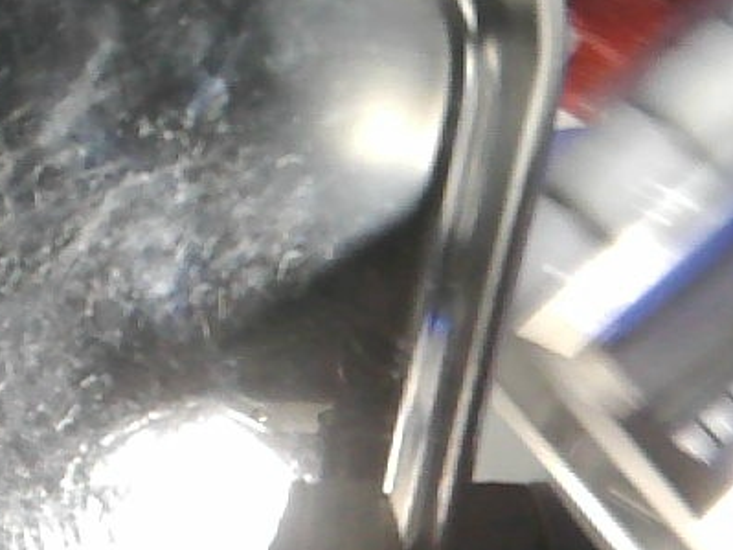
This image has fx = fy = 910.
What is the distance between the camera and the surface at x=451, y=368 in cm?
~12.6 cm
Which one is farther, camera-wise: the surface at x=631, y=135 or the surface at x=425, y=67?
the surface at x=631, y=135
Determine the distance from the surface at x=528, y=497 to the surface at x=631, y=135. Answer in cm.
~19.0 cm
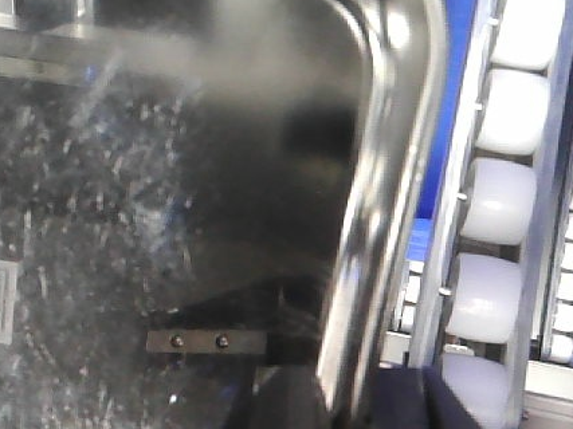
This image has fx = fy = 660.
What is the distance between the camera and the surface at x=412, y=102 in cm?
~15.9 cm
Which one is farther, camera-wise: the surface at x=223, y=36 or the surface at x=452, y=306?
the surface at x=452, y=306
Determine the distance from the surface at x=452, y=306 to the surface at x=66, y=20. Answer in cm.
~15.4 cm
